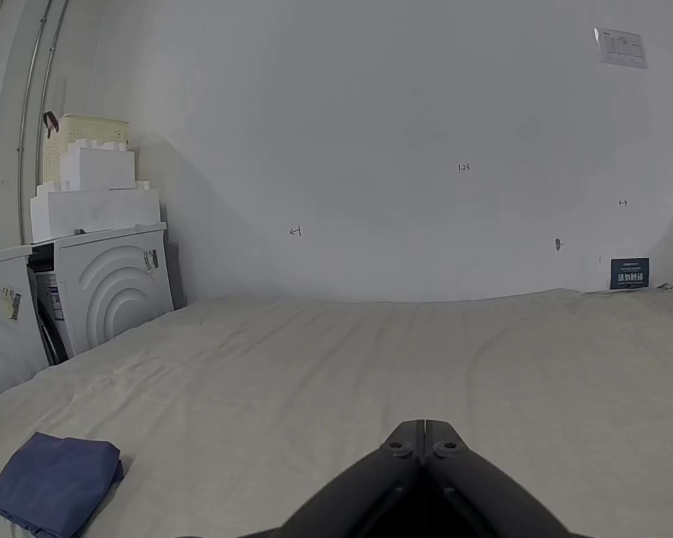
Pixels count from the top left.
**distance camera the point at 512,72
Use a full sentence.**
In this image, the depth of the point at 512,72 is roughly 99.0 cm.

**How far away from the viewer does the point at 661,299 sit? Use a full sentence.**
The point at 661,299 lies at roughly 73.7 cm from the camera.

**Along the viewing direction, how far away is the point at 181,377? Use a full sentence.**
The point at 181,377 appears at a camera distance of 69.0 cm.

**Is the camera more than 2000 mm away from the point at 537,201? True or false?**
False.

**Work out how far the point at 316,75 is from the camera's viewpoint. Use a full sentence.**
In camera coordinates, the point at 316,75 has a depth of 122.2 cm.

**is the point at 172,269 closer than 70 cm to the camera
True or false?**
False.

